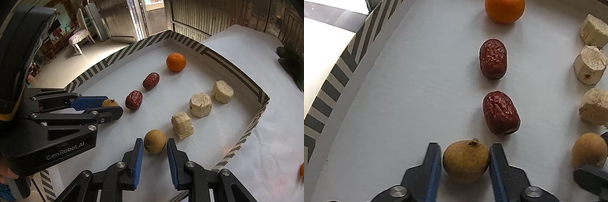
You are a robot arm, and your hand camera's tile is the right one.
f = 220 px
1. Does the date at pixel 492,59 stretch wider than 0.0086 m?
yes
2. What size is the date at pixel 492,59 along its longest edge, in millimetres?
Best guess, 29 mm.
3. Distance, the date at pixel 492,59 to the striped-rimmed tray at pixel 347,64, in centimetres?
~9.2 cm
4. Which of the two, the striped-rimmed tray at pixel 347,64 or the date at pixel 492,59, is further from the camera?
The date, it's more distant.
